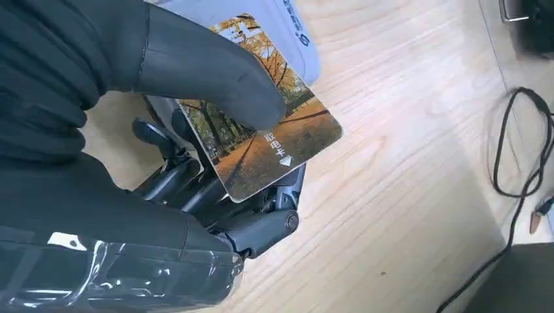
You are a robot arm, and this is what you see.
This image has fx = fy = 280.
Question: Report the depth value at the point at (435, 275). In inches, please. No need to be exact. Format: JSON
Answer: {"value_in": 12}

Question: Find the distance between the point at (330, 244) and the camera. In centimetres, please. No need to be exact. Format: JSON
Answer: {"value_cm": 24}

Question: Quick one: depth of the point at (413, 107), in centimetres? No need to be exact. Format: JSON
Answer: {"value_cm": 30}

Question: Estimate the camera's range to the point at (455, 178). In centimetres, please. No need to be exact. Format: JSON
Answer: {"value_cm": 34}

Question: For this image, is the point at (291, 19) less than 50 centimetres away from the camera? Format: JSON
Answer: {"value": true}

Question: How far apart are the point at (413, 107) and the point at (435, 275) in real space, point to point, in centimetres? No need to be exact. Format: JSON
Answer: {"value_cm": 19}

